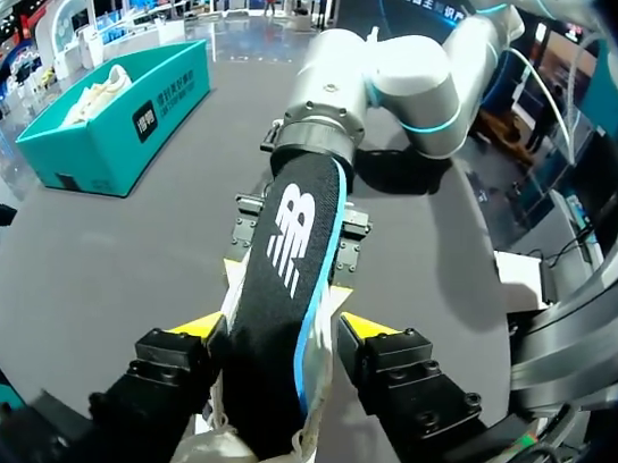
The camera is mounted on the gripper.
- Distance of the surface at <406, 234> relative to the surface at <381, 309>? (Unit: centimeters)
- roughly 11.9 cm
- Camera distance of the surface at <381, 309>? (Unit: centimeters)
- roughly 25.9 cm
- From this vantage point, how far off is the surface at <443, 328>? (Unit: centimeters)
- roughly 25.0 cm
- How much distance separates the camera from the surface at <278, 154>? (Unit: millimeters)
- roughly 174 mm
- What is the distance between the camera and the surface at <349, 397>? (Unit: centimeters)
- roughly 20.0 cm
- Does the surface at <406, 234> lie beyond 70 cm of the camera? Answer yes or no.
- no
